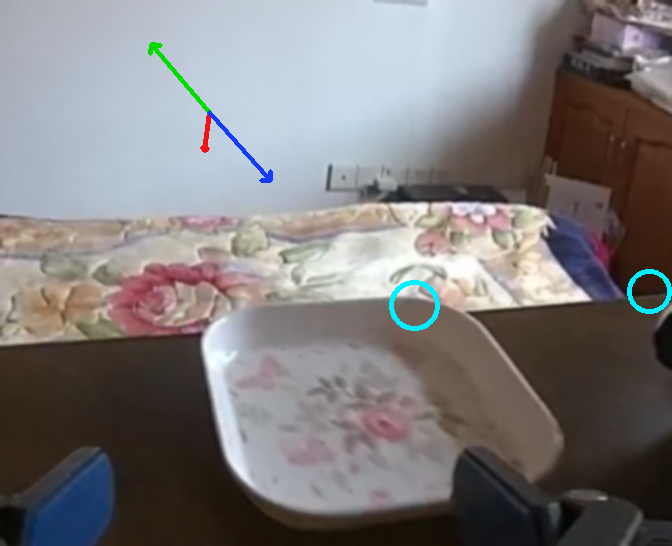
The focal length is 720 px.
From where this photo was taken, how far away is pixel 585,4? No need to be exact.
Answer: About 7ft
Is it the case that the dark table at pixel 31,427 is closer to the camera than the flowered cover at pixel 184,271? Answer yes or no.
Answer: Yes
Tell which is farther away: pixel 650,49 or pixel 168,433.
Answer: Pixel 650,49
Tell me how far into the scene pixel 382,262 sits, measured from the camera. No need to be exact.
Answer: About 4ft
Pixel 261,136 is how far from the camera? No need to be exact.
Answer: About 7ft
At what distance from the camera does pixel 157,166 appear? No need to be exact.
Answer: About 6ft
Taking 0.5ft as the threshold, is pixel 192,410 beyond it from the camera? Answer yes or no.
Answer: Yes
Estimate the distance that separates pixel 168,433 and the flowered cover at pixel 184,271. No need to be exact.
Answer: About 3ft
